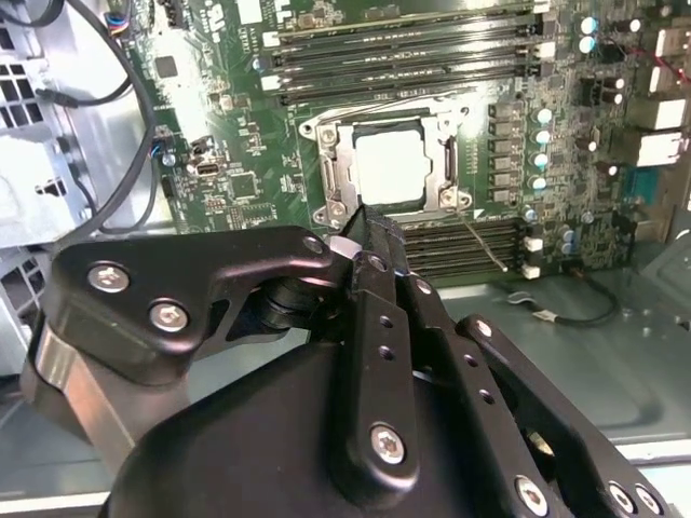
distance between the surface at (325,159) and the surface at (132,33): 5 inches
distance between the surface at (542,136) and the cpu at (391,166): 4 inches
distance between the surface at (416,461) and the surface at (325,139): 9 inches
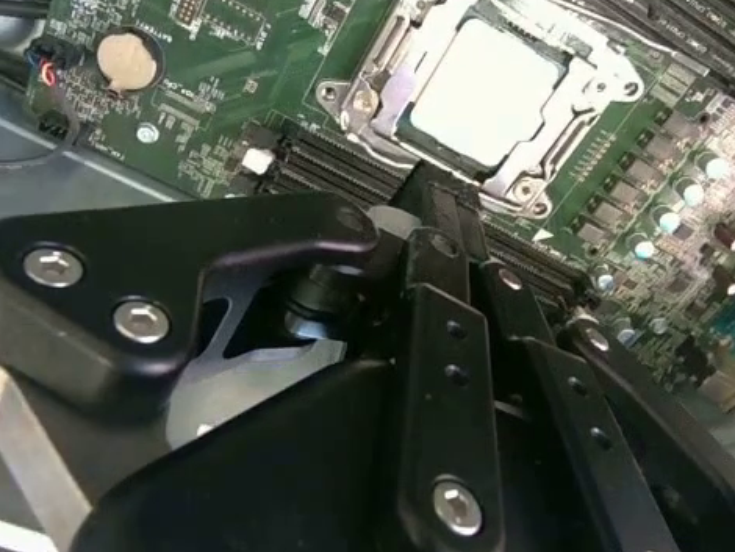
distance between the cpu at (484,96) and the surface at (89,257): 7 inches
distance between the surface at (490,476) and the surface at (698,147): 8 inches
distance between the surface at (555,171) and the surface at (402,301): 6 inches
